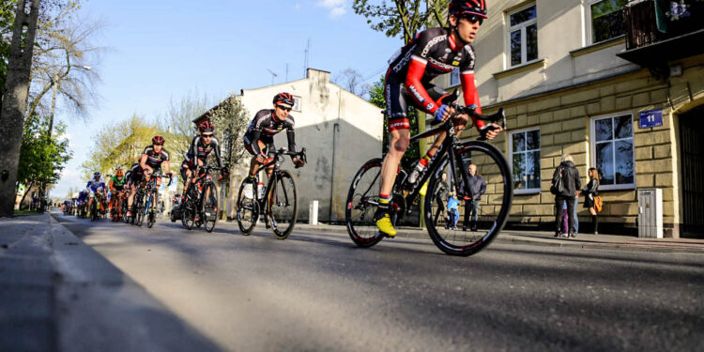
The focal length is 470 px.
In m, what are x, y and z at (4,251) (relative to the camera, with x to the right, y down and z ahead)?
(-1.75, 0.38, 2.38)

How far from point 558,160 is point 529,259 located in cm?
1152

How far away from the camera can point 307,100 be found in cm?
3584

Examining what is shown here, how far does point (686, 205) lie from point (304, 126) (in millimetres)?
26655

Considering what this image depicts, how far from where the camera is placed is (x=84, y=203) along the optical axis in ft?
78.9

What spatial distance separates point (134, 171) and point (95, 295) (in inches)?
488

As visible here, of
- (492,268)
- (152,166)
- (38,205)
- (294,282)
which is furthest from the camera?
(38,205)

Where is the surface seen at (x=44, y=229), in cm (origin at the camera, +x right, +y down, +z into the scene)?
(-288, 50, 443)

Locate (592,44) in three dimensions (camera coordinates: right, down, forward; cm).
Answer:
(698, -381, 1371)

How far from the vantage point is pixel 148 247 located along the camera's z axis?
171 inches

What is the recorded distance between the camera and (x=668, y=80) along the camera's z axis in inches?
476

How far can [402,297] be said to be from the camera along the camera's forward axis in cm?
211

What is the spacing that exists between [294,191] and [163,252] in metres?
2.57

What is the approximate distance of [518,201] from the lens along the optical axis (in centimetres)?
1493

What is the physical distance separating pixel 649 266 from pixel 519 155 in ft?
40.8

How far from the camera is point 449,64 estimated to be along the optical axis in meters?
4.34

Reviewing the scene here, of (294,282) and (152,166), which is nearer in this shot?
(294,282)

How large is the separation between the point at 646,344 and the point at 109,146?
6094cm

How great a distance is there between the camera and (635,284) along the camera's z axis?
255 cm

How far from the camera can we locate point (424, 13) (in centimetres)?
1652

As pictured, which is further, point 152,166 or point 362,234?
point 152,166

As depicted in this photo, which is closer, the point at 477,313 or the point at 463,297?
the point at 477,313

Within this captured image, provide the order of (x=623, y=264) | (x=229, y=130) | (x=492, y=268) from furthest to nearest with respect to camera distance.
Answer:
(x=229, y=130)
(x=623, y=264)
(x=492, y=268)
